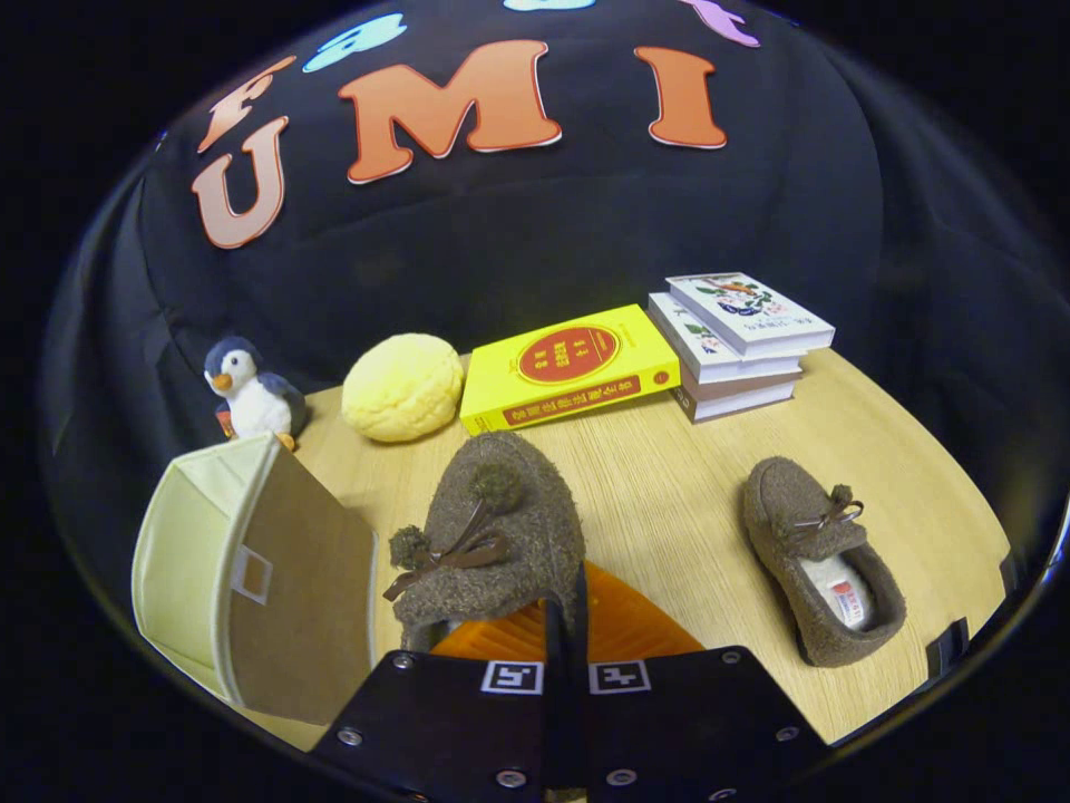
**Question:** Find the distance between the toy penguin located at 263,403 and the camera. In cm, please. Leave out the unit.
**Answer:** 41.5

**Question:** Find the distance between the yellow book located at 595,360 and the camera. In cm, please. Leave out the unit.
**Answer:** 44.5

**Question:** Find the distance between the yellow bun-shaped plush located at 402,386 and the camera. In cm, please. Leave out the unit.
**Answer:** 39.1

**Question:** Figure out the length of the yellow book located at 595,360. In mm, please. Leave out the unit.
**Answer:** 266

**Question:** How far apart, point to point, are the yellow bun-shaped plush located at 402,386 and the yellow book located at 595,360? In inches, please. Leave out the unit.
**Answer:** 9.2

